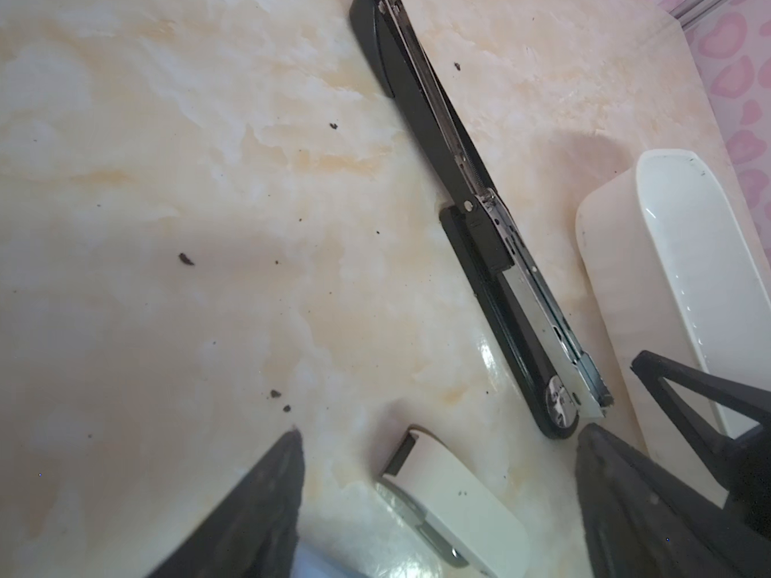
> Give the lateral move that would center the gripper on the long black stapler at (556,373). Use centimeters. Round it.
It comes to 8 centimeters to the right.
> Estimate how much forward motion is left before the fingertips draw level with the long black stapler at (556,373). Use centimeters. Round it.
That'd be 11 centimeters.
